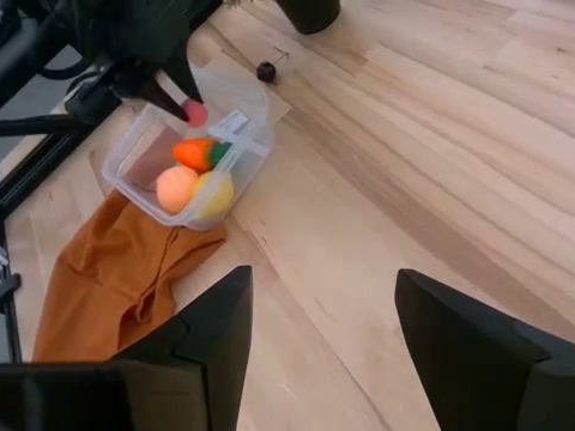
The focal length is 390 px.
Measured only along the gripper's pointing direction, how far away from the fingertips is the yellow lemon at column 219, row 201? Answer in cm.
Answer:
29.2
left/right distance from the fingertips to the yellow lemon at column 219, row 201
Answer in cm.
Answer:
left: 7.5
By how much, and which way, is the orange ball at column 174, row 183 off to the side of the gripper? Answer in cm.
Answer:
left: 12.8
how far is the orange ball at column 174, row 183 in front of gripper along the direction its pointing
Answer in cm.
Answer:
31.7
